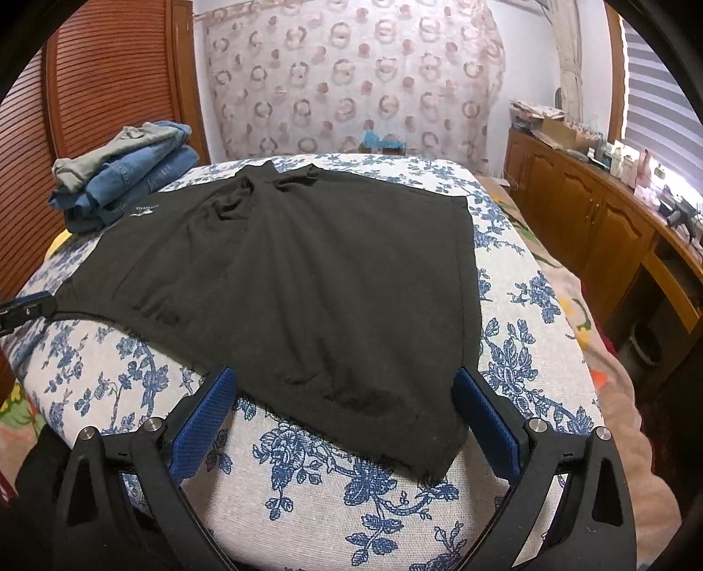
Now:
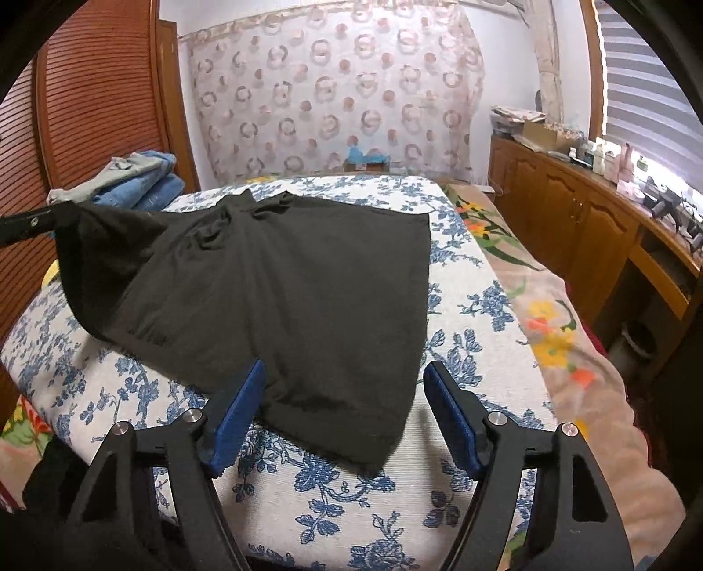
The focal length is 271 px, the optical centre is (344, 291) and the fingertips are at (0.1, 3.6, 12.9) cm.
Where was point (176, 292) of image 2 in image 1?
[191, 266]
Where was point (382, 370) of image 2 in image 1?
[438, 362]
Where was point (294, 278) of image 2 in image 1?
[330, 253]
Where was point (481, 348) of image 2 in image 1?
[535, 339]
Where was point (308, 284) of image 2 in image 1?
[347, 262]
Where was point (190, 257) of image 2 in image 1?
[208, 228]
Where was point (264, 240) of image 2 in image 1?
[292, 212]
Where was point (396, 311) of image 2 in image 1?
[446, 297]
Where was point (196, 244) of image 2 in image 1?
[214, 214]
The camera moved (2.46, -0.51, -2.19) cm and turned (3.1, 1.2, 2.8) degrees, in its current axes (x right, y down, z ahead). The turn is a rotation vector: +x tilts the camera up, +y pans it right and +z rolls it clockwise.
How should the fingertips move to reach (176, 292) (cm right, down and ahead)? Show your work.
Match in image 1: (191, 266)
Lens distortion: too large to triangulate
Depth by eye ≈ 19.7 cm
Right of the camera ≈ -14.2 cm
Down from the camera ≈ 0.1 cm
From the fingertips = (right, down, depth) - fingertips = (-14.2, 0.1, 19.7) - (0.1, 3.6, 12.9) = (-14.3, -3.5, 6.8) cm
Between the fingers? no
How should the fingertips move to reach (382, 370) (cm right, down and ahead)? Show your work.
Match in image 1: (438, 362)
Lens distortion: too large to triangulate
Depth by eye ≈ 14.3 cm
Right of the camera ≈ 2.1 cm
Down from the camera ≈ 4.3 cm
From the fingertips = (right, down, depth) - fingertips = (2.1, 4.3, 14.3) - (0.1, 3.6, 12.9) = (2.0, 0.7, 1.4) cm
Between the fingers? maybe
